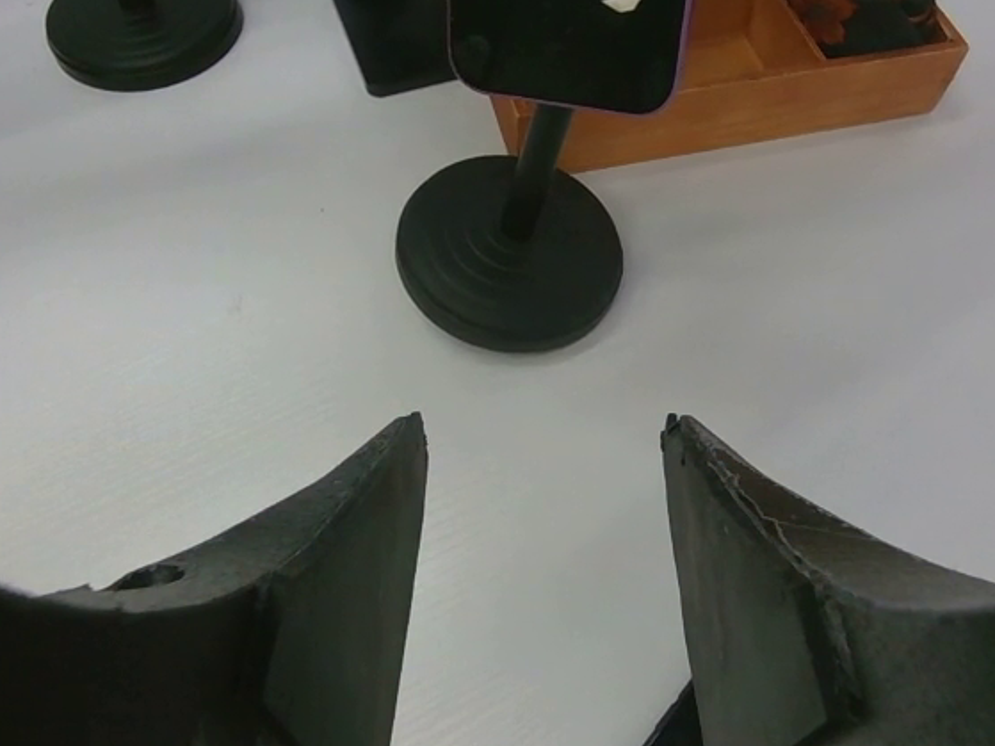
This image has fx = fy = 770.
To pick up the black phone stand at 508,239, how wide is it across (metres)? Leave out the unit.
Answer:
0.109
